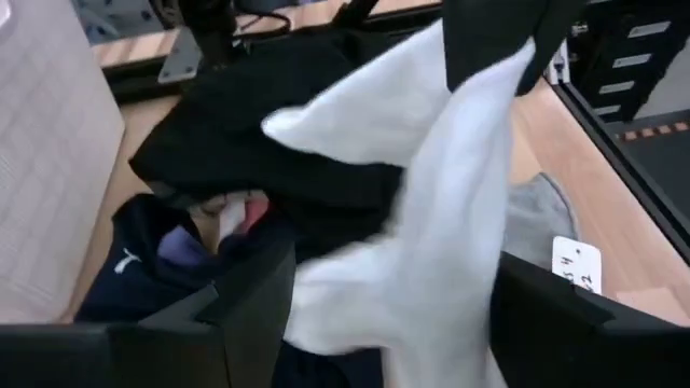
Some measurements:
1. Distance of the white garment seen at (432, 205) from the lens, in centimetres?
8.0 centimetres
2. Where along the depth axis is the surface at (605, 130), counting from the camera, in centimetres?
31.5 centimetres
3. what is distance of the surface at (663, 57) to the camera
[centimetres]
46.0 centimetres
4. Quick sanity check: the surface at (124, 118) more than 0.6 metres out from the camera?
No
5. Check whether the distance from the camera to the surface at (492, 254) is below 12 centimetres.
Yes
